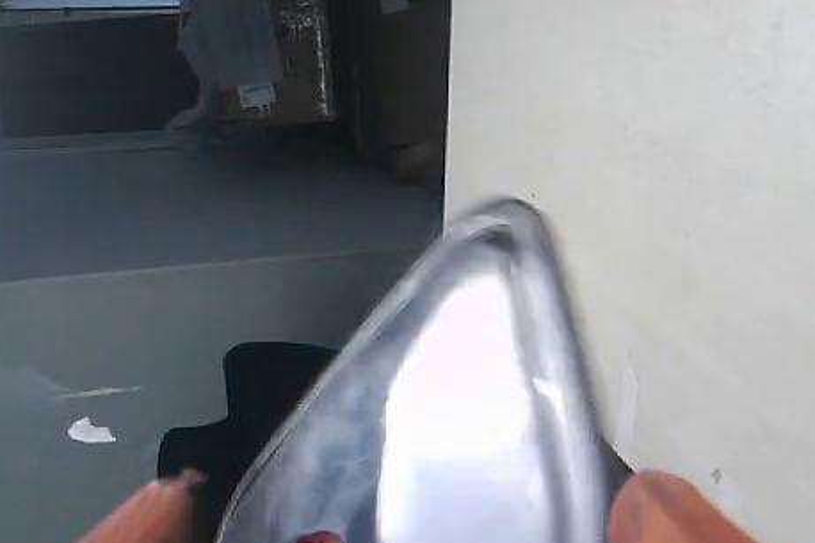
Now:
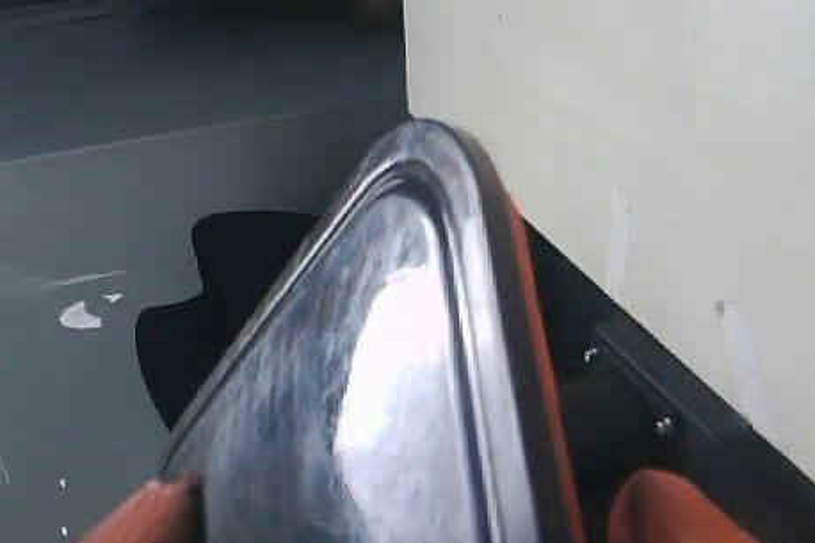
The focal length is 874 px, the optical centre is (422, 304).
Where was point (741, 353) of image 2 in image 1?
[734, 517]
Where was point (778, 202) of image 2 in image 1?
[767, 385]
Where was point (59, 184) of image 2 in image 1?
[104, 302]
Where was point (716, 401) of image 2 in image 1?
out of view
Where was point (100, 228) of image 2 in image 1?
[136, 347]
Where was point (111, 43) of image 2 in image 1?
[165, 176]
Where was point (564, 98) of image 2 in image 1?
[586, 273]
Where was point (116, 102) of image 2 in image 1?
[166, 230]
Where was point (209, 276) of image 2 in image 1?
[233, 403]
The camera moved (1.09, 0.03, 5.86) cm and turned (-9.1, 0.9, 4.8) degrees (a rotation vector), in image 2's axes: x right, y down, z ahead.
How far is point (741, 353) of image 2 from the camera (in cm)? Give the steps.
In image 1: (734, 517)
Lens distortion: small
Corrected for the turn = (734, 517) rotated by (9.1, -0.9, -4.8) degrees = (722, 348)
Parallax in x = 722 - 741 = -19 px
Pixels from centre = 722 - 422 = 300 px
Depth = (focal length × move right - pixels from centre × move ahead) / parallax = (874 × 1.09 - 300 × 5.86) / (-19) = (952.66 - 1758) / (-19) = -805.34 / (-19) = 42.4 cm
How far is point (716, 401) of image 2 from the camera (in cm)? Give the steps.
In image 1: out of view, so can't triangulate
Depth by eye ≈ 43.8 cm
